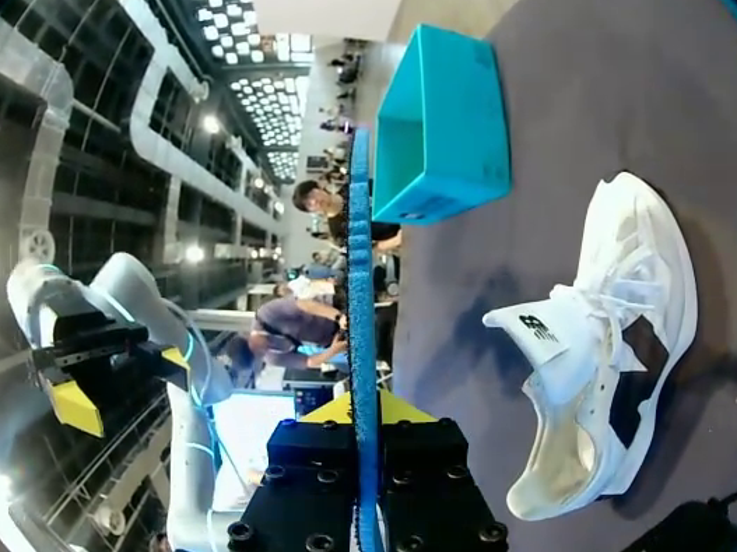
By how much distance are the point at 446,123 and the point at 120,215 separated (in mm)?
5807

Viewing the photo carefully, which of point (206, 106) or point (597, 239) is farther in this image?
point (206, 106)

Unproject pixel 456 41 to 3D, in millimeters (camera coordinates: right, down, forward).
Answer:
(147, -395, 361)

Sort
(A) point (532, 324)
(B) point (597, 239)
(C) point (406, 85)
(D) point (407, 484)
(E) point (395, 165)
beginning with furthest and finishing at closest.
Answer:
(E) point (395, 165)
(C) point (406, 85)
(B) point (597, 239)
(A) point (532, 324)
(D) point (407, 484)

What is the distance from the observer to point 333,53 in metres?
5.643

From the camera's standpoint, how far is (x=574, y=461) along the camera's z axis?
152mm

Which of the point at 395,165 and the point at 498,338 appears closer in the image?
the point at 498,338

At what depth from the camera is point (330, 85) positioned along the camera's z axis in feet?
20.152

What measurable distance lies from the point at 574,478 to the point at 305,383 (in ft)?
15.452

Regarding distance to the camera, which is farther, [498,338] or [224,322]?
[224,322]

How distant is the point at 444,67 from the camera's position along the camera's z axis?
0.357m

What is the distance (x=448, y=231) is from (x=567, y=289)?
44.7 centimetres

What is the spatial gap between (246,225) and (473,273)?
7.632 m

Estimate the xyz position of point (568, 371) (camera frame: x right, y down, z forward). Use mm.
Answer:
(105, 49, 123)

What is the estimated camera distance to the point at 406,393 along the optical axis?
83.5 centimetres

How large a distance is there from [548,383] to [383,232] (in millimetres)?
1647

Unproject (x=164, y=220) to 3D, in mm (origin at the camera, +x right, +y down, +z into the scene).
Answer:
(-4440, -1247, 5222)

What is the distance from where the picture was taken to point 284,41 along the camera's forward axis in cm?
491.9

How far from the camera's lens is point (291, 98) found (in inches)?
248.20

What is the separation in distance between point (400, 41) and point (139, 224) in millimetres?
5672

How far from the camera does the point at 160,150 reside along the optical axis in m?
4.500

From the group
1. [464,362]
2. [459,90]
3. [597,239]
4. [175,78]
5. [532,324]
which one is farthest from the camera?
[175,78]

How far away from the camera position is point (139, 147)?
383.0 cm
